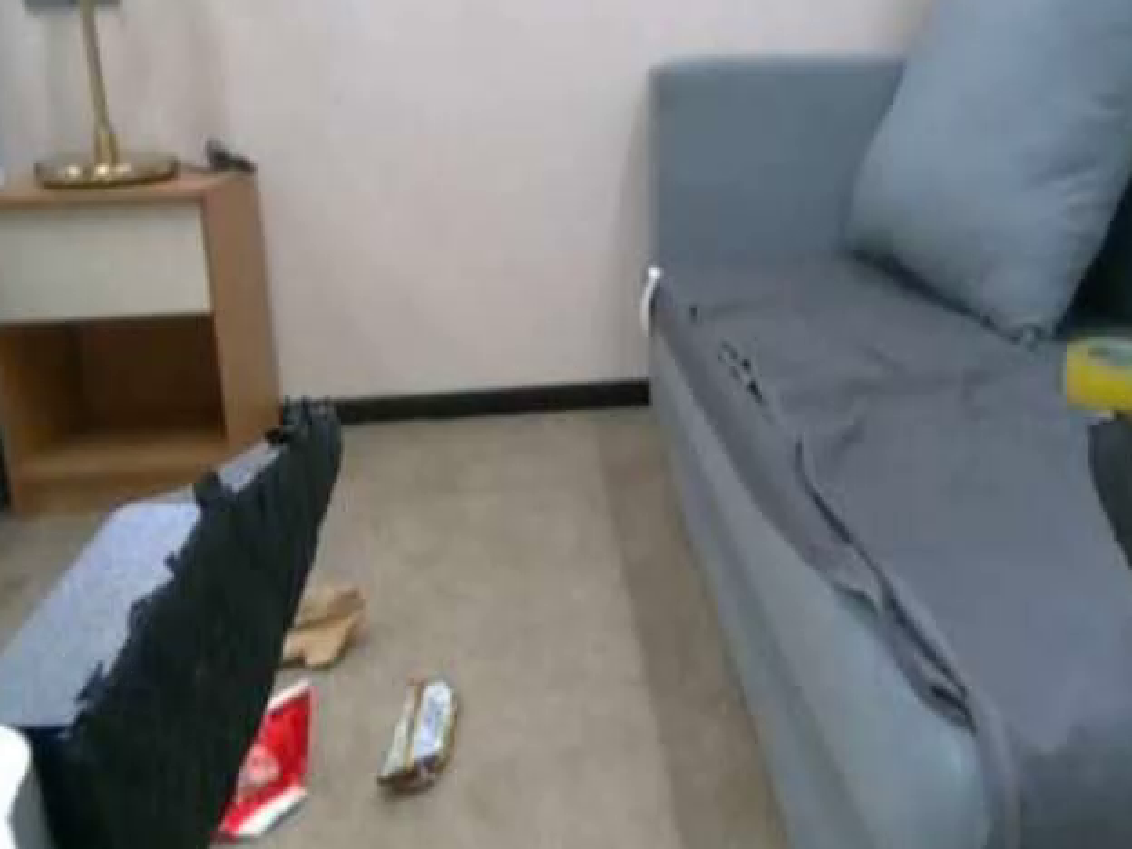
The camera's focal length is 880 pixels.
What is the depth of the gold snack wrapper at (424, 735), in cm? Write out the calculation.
Actual span: about 14.3 cm
Opposite edges: (404, 791), (444, 682)
Span in pixels = sqrt((444 - 404)^2 + (791 - 682)^2) = 116 px
Distance from the camera = focal length * actual span / span in pixels = 880 * 14.3 / 116 = 108.5 cm
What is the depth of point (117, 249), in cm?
150.1
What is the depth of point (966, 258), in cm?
129.6
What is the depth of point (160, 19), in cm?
173.6
